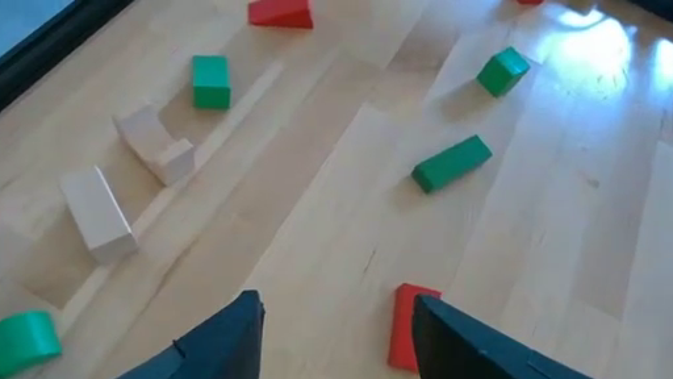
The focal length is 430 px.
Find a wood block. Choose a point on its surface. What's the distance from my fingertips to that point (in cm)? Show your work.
Where the fingertips would meet: pixel (339, 316), depth ≈ 11.0 cm
Wood block: pixel (95, 209), depth ≈ 29.0 cm
Forward = object depth - fingertip depth = 29.0 - 11.0 = 18.0 cm
Right of the fingertips ≈ -15.0 cm
Down from the fingertips ≈ -4.1 cm
Distance = √(forward² + right² + down²) = √(18.0² + (-15.0)² + (-4.1)²) = 23.8 cm
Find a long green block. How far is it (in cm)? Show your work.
Position in the image: (212, 86)
Opposite edges: (192, 82), (229, 82)
Apparent size = 229 - 192 = 37 px
True size ≈ 3.1 cm
Distance from the camera = focal length · true size / apparent size = 430 · 3.1 / 37 = 36.0 cm
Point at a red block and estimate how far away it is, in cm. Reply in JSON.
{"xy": [402, 354], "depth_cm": 30.5}
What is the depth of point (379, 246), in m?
0.346
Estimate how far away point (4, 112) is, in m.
0.342
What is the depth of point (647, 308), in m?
0.364
